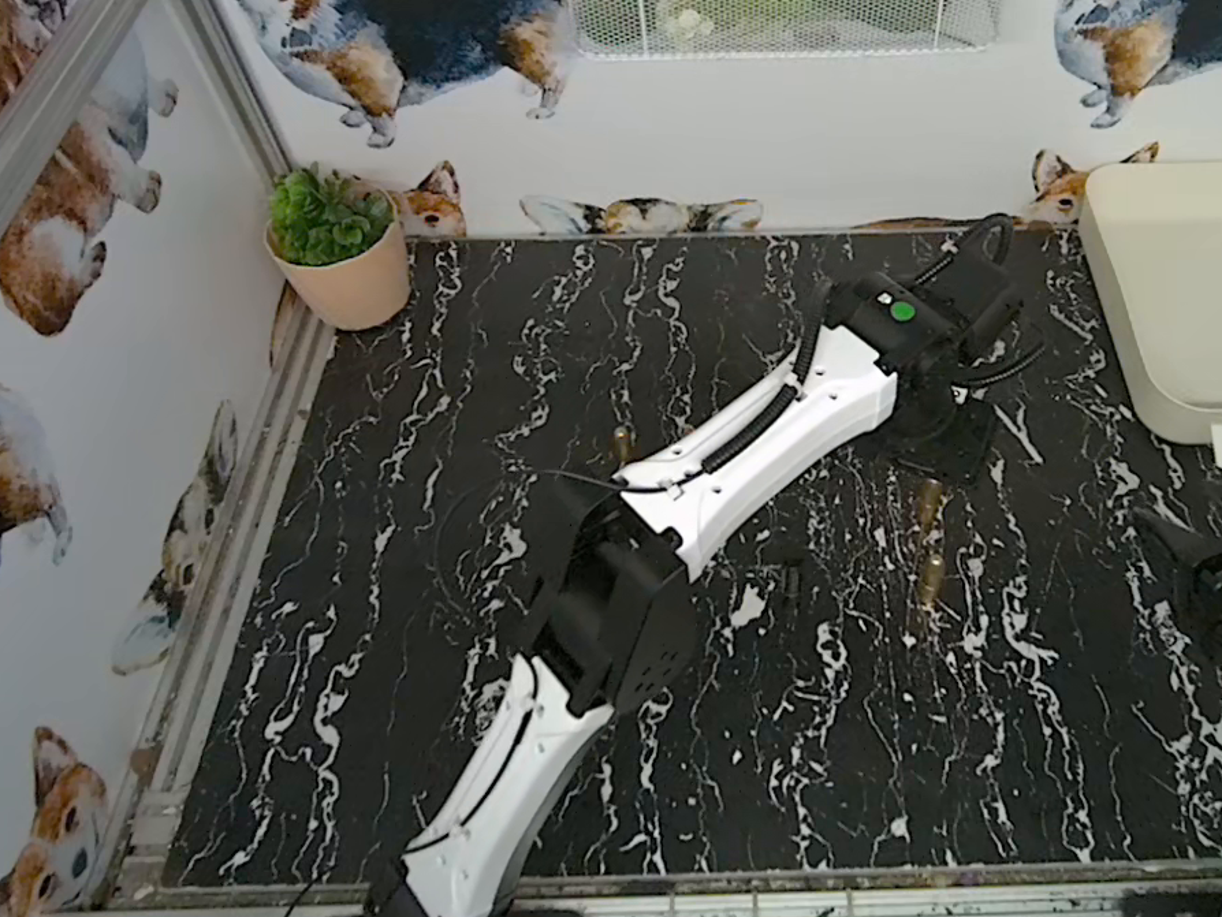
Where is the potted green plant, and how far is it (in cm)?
(338, 235), 105.5 cm
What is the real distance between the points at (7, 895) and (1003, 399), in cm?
94.0
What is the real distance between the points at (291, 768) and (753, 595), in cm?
41.4
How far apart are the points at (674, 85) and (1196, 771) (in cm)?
83.0
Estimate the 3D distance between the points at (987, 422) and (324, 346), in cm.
76.1
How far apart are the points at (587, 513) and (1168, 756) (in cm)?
58.5
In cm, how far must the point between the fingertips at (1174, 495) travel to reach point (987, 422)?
15.9
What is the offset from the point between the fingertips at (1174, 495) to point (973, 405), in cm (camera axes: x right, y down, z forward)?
-10.4, -4.9, 13.0
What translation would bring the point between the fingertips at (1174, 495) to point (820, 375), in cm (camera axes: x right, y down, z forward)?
-23.4, -8.1, -5.1
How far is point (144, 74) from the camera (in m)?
0.934
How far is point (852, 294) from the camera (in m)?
0.656
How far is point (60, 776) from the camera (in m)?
0.804
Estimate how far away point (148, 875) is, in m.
0.814
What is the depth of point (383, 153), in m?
1.175
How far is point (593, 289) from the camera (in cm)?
119.6
